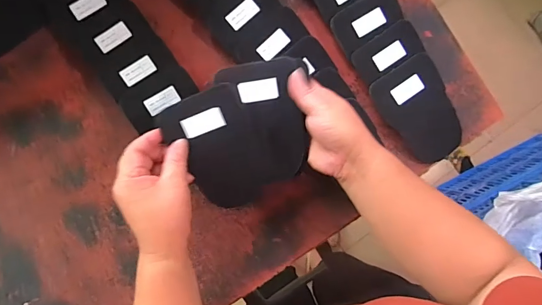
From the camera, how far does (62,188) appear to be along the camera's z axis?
0.470m

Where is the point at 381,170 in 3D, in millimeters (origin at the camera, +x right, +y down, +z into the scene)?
(110, 18, 363)

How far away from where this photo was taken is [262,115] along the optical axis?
1.317ft

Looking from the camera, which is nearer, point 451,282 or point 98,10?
point 451,282

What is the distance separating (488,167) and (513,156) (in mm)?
83

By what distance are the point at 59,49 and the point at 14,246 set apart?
0.254m

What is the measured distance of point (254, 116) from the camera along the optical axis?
0.401 m

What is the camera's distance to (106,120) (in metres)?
0.469

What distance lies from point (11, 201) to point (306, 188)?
0.370 meters

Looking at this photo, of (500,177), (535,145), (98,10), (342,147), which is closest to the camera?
(342,147)

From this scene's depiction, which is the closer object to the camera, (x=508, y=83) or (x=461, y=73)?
(x=461, y=73)

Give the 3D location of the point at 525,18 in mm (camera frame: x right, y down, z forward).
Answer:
(922, -486, 1317)

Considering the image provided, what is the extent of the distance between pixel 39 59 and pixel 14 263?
0.259 m

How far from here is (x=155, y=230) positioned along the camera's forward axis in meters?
0.354

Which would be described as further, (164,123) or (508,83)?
(508,83)

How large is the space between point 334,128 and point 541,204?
2.258 ft

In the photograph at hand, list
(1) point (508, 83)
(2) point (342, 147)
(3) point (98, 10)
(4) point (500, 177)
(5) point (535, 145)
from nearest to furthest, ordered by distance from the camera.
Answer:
(2) point (342, 147) < (3) point (98, 10) < (4) point (500, 177) < (5) point (535, 145) < (1) point (508, 83)

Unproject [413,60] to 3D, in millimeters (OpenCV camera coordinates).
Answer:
(181, -117, 464)

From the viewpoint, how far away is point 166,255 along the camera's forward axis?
36.4 cm

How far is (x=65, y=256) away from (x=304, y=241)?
11.99 inches

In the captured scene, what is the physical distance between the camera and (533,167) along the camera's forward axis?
3.506 ft

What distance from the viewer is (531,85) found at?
1382 mm

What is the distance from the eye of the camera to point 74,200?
0.469 m
